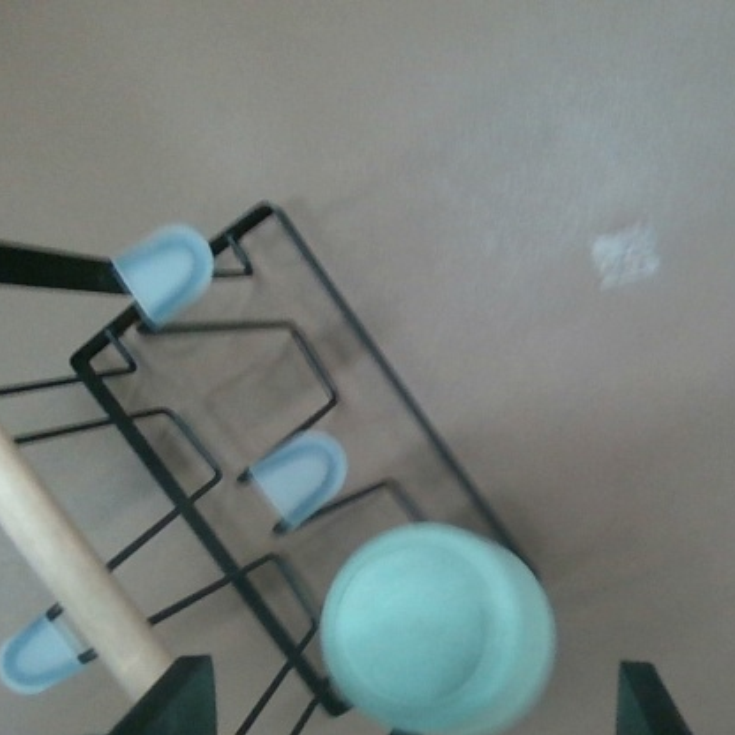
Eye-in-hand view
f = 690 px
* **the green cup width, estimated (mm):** 75
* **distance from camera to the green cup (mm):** 197
